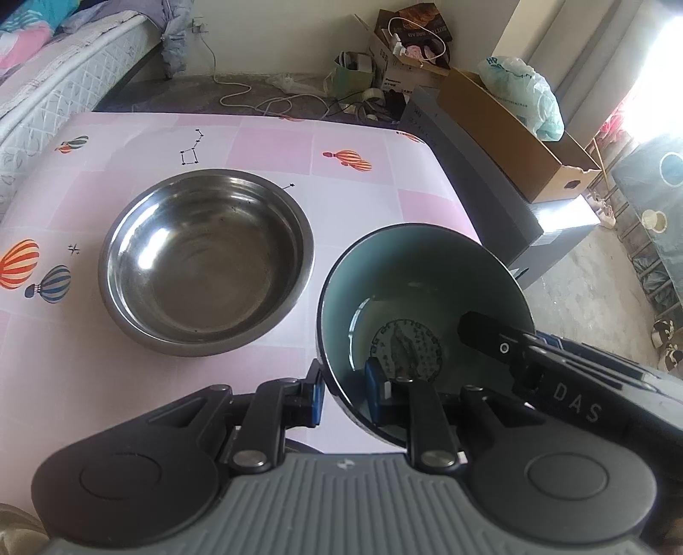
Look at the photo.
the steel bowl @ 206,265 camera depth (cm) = 25.3
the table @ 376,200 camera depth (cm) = 34.4
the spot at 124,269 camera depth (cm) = 20.4
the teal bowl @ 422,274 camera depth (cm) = 17.5
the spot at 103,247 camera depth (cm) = 19.3
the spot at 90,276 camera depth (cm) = 22.4
